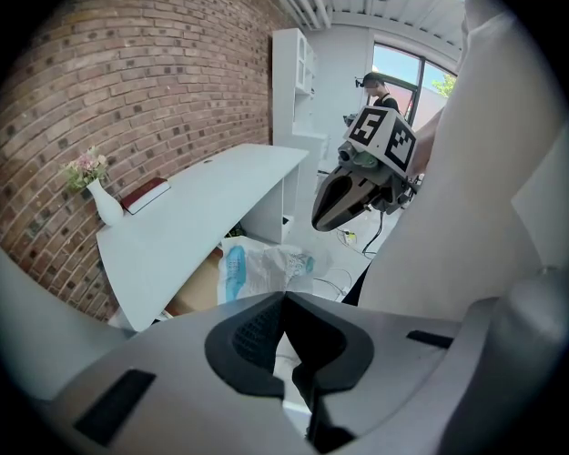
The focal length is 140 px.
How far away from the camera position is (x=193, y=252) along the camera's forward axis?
347mm

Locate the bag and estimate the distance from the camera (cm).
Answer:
(258, 267), 13.1 cm

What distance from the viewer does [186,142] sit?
0.732 meters

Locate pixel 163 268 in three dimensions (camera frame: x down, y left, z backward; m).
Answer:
(0.115, 0.333, -0.300)

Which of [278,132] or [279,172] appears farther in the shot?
[278,132]

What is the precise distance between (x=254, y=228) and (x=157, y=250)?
42.32 inches

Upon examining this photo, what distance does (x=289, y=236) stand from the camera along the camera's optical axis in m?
1.506

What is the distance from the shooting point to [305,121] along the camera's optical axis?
6.726ft

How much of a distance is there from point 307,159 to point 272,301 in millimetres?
1916

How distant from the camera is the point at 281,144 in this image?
5.572 ft

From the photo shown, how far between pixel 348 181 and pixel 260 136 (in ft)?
5.786

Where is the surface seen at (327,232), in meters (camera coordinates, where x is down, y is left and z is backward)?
(0.059, -0.496, -1.557)

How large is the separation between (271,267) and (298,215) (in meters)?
1.657

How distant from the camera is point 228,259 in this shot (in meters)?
0.136

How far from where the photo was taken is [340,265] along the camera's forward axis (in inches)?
49.24

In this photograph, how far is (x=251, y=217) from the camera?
129.6 centimetres

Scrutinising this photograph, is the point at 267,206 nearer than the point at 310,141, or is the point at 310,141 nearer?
the point at 267,206

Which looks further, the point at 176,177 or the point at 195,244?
the point at 176,177
